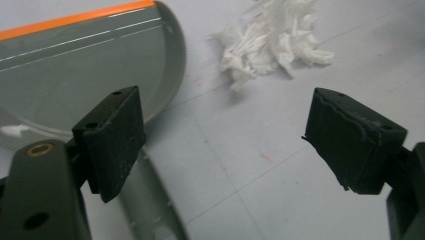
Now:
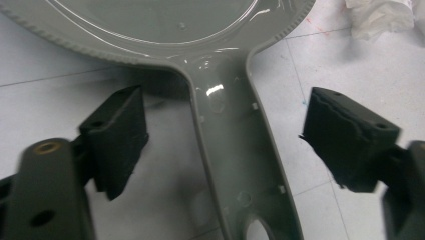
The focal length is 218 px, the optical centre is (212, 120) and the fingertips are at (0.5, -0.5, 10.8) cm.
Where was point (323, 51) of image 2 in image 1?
[214, 102]
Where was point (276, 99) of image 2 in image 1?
[184, 144]
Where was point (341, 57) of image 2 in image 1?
[229, 103]
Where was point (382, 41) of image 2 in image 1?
[258, 83]
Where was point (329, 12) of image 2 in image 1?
[214, 75]
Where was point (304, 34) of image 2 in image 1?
[198, 95]
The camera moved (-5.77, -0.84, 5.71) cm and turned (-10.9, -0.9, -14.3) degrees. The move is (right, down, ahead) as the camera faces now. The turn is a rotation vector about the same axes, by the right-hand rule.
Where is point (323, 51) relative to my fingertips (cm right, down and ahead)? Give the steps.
In image 1: (214, 102)
Lens distortion: small
Corrected for the turn = (214, 102) rotated by (10.9, 0.9, 14.3) degrees = (227, 61)
Disparity in x = 227 - 323 = -96 px
Pixels from centre = 227 - 212 = 15 px
Depth = (focal length × move right - pixels from centre × move ahead) / disparity = (218 × (-5.77) - 15 × 5.71) / (-96) = (-1257.86 - 85.65) / (-96) = -1343.51 / (-96) = 14.0 cm
Right of the camera = (x - centre x) × depth / focal length = (323 - 212) × 14.0 / 218 = 7.1 cm
Down from the camera = (y - centre y) × depth / focal length = (51 - 120) × 14.0 / 218 = -4.4 cm
From the fingertips = (right, down, depth) - fingertips = (7.1, -4.4, 14.0) - (0.5, -0.5, 10.8) = (6.6, -3.9, 3.2) cm
Between the fingers? no
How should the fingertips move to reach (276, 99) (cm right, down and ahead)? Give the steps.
In image 1: (184, 144)
Lens distortion: small
Corrected for the turn = (184, 144) rotated by (10.9, 0.9, 14.3) degrees = (188, 96)
Disparity in x = 188 - 276 = -88 px
Pixels from centre = 188 - 212 = -24 px
Depth = (focal length × move right - pixels from centre × move ahead) / disparity = (218 × (-5.77) - (-24) × 5.71) / (-88) = (-1257.86 - (-137.04)) / (-88) = -1120.82 / (-88) = 12.7 cm
Right of the camera = (x - centre x) × depth / focal length = (276 - 212) × 12.7 / 218 = 3.7 cm
Down from the camera = (y - centre y) × depth / focal length = (99 - 120) × 12.7 / 218 = -1.2 cm
From the fingertips = (right, down, depth) - fingertips = (3.7, -1.2, 12.7) - (0.5, -0.5, 10.8) = (3.2, -0.7, 1.9) cm
Between the fingers? no
